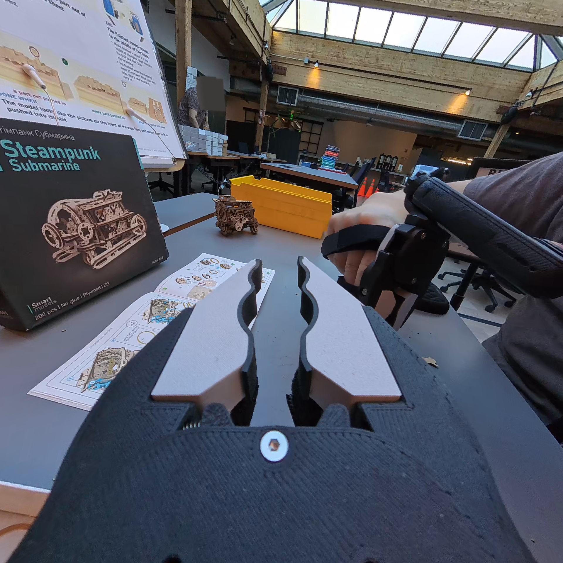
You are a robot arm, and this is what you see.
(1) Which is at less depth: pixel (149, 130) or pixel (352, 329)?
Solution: pixel (352, 329)
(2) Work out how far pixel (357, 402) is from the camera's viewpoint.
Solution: 6.3 cm
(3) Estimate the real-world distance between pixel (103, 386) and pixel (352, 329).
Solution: 21.4 cm
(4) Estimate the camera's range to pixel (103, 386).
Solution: 19.3 cm
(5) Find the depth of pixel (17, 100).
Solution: 24.4 cm
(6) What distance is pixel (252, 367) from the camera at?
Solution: 7.7 cm
